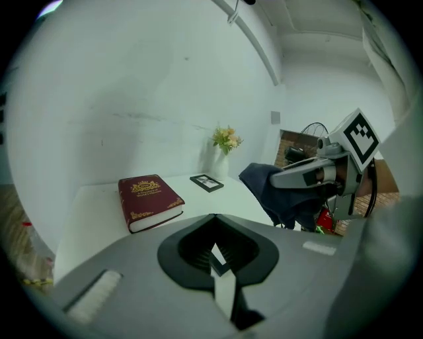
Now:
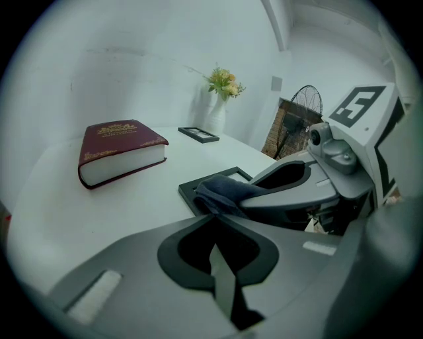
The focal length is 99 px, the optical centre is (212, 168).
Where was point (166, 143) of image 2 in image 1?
[183, 203]
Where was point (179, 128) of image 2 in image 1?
[190, 177]
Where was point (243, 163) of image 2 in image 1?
[241, 210]
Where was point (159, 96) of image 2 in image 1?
[174, 152]
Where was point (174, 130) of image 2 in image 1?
[186, 179]
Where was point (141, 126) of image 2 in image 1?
[163, 184]
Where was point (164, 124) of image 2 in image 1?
[178, 173]
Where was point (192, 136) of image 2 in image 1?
[201, 186]
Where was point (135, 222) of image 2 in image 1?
hidden
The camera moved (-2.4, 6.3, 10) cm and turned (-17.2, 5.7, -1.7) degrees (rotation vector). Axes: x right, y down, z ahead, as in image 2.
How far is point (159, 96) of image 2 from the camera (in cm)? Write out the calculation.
Match in image 1: (174, 152)
Lens distortion: too large to triangulate
Estimated depth ≈ 31.7 cm
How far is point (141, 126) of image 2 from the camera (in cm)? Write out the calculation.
Match in image 1: (163, 184)
Lens distortion: too large to triangulate
Estimated depth ≈ 22.0 cm
